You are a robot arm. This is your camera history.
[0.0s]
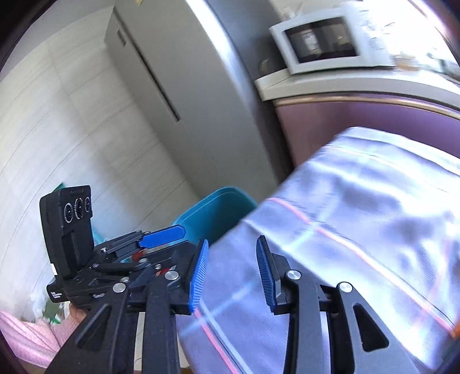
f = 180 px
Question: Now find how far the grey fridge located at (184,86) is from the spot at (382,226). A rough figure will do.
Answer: It's about 83 centimeters.

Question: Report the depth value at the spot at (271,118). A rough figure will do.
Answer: The camera is 63 centimeters from the spot at (271,118).

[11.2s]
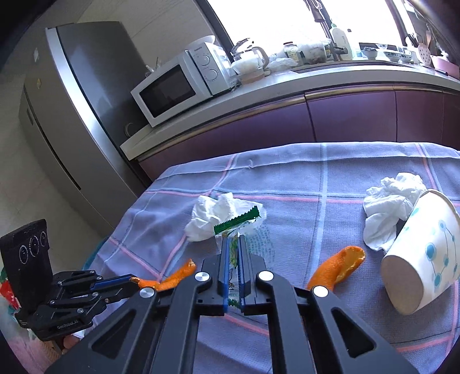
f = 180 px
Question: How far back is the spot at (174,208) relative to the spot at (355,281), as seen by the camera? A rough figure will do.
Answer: Approximately 19 centimeters.

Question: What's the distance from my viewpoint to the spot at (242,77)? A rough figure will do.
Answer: The spot at (242,77) sits about 67 centimeters away.

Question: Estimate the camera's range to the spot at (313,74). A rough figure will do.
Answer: I'd say 39 centimeters.

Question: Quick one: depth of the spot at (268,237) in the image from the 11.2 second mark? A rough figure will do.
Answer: Somewhere near 18 centimeters.

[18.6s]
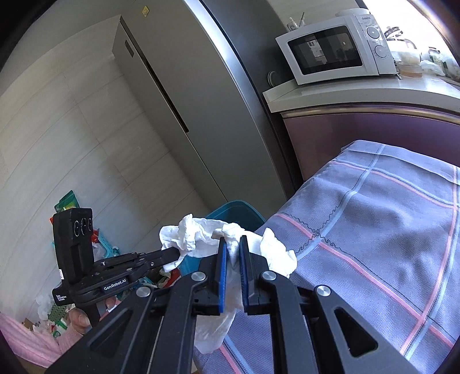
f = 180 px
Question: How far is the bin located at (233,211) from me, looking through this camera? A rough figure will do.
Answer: 44 centimeters or so.

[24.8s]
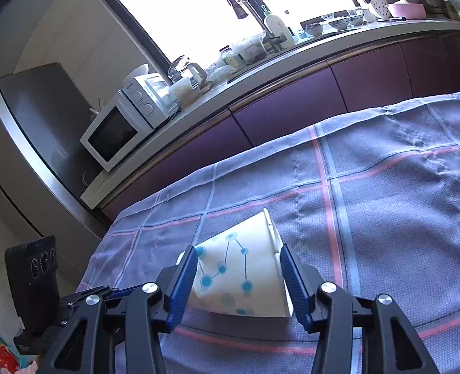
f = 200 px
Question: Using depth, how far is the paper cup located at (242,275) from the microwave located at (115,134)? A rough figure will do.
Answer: Around 93 centimeters, point to point.

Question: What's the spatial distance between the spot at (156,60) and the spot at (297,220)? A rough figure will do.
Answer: About 125 centimeters, straight-line.

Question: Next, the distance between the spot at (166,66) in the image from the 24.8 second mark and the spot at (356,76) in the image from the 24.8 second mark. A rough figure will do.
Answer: About 101 centimeters, straight-line.

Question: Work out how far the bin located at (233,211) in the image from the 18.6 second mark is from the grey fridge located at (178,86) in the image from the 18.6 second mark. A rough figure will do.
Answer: About 66 centimeters apart.

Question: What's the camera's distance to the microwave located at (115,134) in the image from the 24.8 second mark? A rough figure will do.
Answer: 80 centimeters or so.

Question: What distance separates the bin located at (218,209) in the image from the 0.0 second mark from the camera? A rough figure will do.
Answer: About 45 centimeters from the camera.

